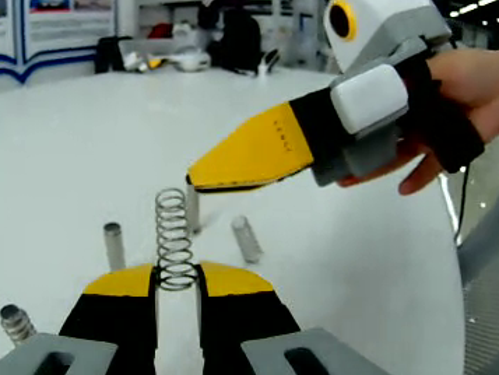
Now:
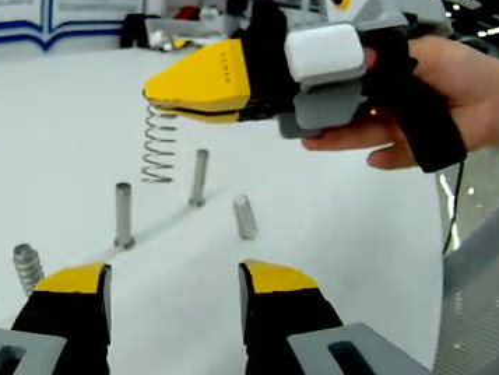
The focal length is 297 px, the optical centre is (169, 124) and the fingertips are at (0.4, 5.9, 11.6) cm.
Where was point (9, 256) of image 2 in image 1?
out of view
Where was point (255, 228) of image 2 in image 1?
[259, 251]
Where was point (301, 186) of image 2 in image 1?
[300, 199]
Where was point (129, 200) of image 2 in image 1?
[119, 240]
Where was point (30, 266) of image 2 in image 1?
[19, 329]
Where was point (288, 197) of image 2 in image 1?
[289, 212]
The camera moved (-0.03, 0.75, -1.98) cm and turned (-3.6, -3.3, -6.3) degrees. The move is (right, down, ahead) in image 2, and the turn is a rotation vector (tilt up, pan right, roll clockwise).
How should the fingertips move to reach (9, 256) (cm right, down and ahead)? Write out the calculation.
Match in image 1: out of view, so can't triangulate
Depth by eye ~ 19.3 cm
Right of the camera ~ -12.6 cm
Down from the camera ~ 10.4 cm
From the fingertips = (right, down, depth) - fingertips = (-12.6, 10.4, 19.3) - (0.4, 5.9, 11.6) = (-13.0, 4.5, 7.7) cm
Between the fingers? no
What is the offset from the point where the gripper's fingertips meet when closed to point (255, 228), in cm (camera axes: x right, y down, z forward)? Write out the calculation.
Match in image 1: (259, 251)
Lens distortion: too large to triangulate
Depth by eye ~ 24.7 cm
Right of the camera ~ 7.7 cm
Down from the camera ~ 9.2 cm
From the fingertips = (right, down, depth) - fingertips = (7.7, 9.2, 24.7) - (0.4, 5.9, 11.6) = (7.3, 3.3, 13.1) cm
Between the fingers? no
